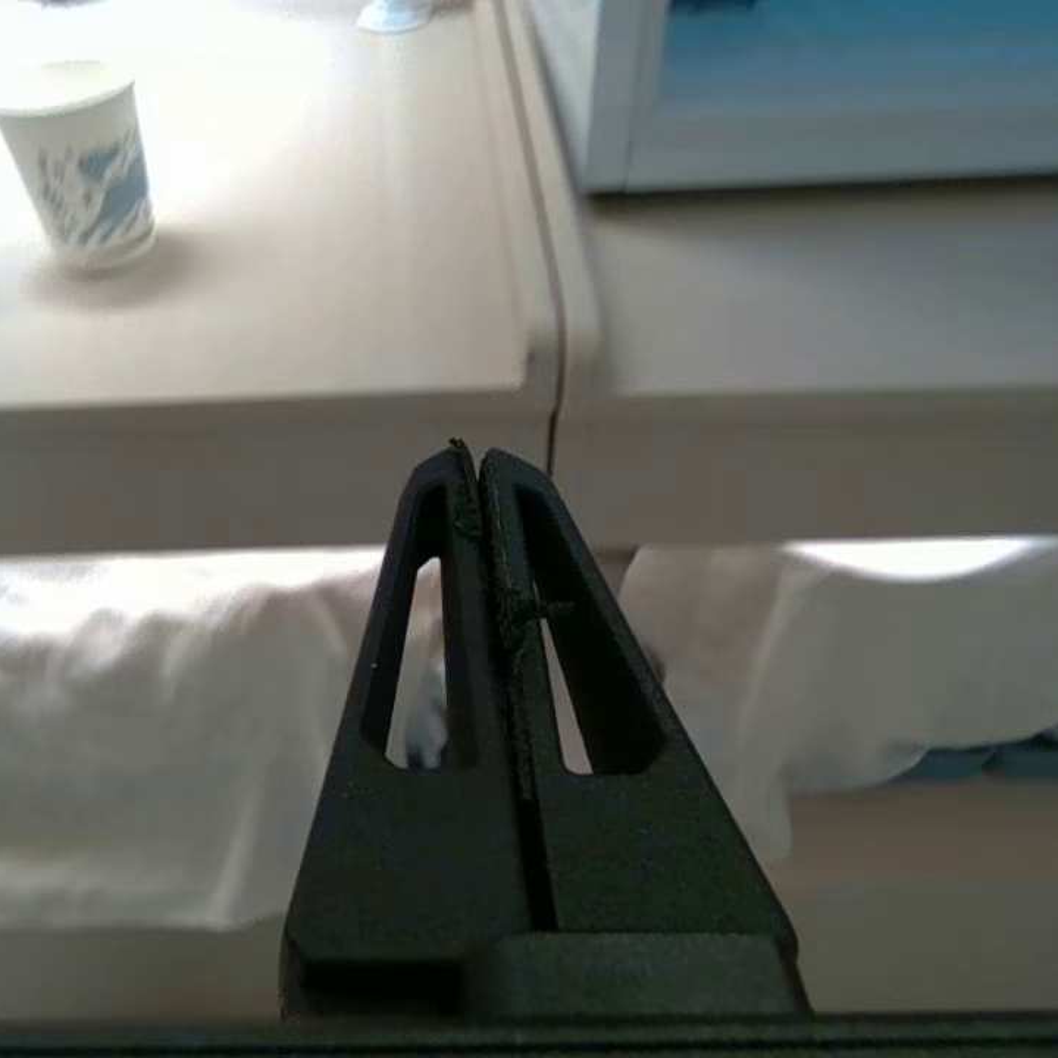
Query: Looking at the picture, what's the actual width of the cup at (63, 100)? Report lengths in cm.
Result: About 5.7 centimetres, judging by the image.
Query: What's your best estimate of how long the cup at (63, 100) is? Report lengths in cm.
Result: Estimated 9.6 centimetres.
